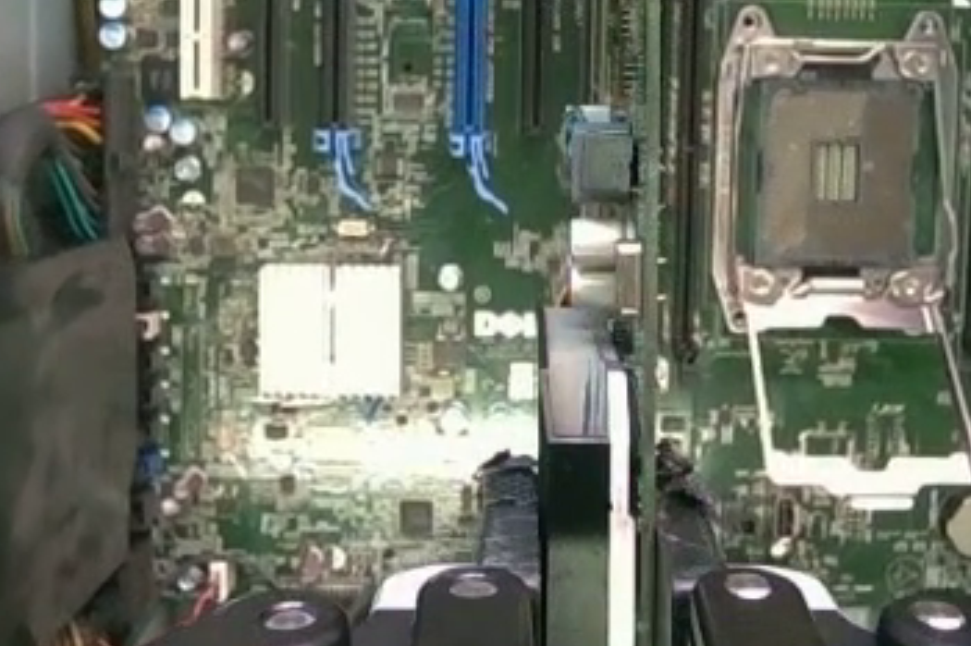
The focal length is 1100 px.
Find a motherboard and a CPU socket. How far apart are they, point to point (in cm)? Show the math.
Motherboard: pixel (400, 98), depth ≈ 33.9 cm
CPU socket: pixel (836, 128), depth ≈ 34.2 cm
Gap in the image plane ≈ 13.6 cm
Depth gap = 34.2 − 33.9 = 0.3 cm
Straight-line distance = √(gap in the image plane² + depth gap²) = √(13.6² + 0.3²) = 13.6 cm
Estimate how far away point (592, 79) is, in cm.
33.9
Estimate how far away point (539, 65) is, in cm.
33.8
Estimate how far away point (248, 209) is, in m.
0.341
